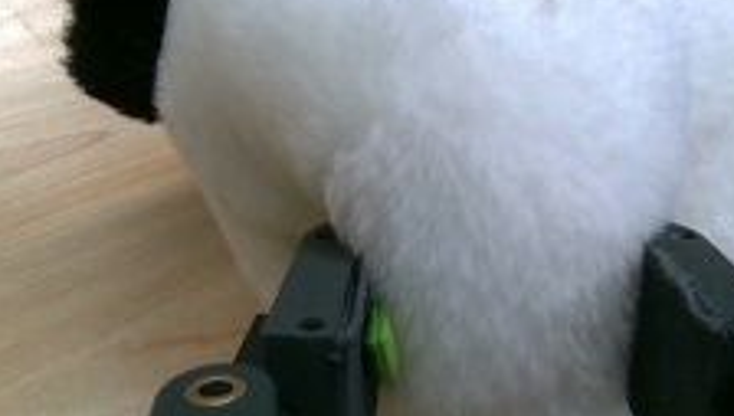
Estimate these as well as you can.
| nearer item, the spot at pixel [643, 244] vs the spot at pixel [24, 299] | The spot at pixel [643, 244]. |
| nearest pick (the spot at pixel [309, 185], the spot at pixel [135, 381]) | The spot at pixel [309, 185]. |
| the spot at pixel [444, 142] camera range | 82 millimeters. |
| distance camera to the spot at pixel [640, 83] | 84 millimeters. |
